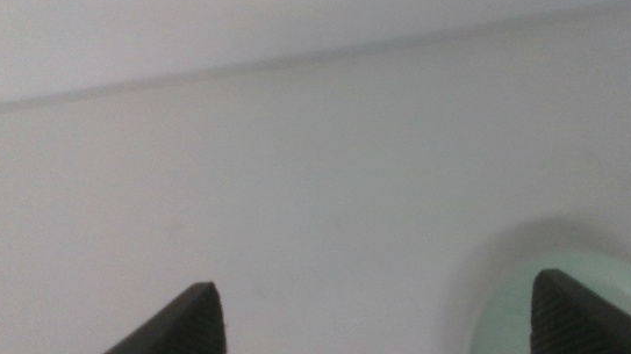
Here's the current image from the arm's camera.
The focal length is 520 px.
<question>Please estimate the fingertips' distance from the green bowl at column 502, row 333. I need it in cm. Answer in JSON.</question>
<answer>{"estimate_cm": 26.3}</answer>
